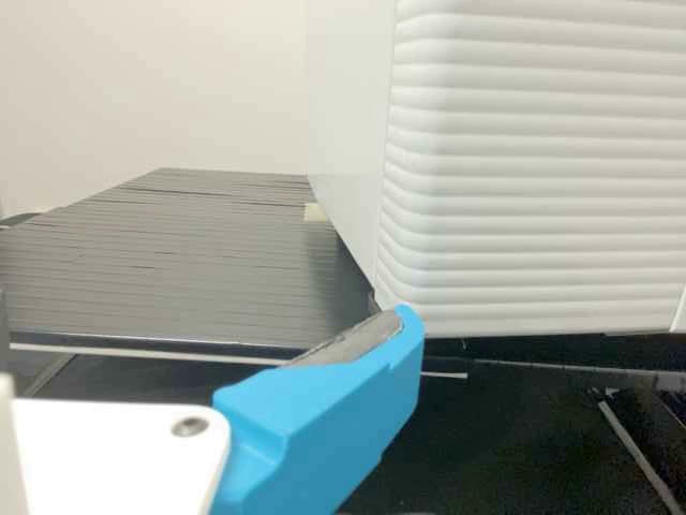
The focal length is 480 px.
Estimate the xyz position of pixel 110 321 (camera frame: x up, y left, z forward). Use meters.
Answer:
(-0.039, 0.141, 0.295)

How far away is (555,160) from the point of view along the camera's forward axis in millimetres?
175

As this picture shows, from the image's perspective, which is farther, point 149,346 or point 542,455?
point 542,455

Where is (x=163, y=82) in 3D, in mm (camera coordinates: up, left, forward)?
(359, 368, 999)

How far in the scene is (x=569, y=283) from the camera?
19.6 centimetres

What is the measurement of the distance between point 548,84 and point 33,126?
1173 millimetres

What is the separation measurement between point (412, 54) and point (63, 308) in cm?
26.9

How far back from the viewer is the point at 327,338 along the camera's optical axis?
0.930 feet

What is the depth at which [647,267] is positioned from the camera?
19.7cm

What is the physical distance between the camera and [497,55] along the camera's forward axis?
6.26 inches

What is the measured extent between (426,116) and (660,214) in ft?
0.332

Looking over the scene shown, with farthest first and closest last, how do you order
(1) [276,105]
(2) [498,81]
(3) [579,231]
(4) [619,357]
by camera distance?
(1) [276,105] → (4) [619,357] → (3) [579,231] → (2) [498,81]

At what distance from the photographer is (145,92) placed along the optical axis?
3.309ft

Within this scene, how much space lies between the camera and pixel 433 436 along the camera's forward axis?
443mm

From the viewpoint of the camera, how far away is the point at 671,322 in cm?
20.8

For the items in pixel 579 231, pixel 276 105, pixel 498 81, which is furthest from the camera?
pixel 276 105

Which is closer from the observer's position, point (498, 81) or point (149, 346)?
point (498, 81)

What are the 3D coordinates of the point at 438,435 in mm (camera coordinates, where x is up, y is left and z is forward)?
(-164, -88, 445)

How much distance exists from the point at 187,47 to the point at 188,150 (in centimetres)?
20.5

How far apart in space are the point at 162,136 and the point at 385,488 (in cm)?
89.6

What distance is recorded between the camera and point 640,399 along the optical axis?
42.9cm

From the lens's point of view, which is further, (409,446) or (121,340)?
(409,446)

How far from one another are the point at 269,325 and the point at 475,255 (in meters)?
0.152
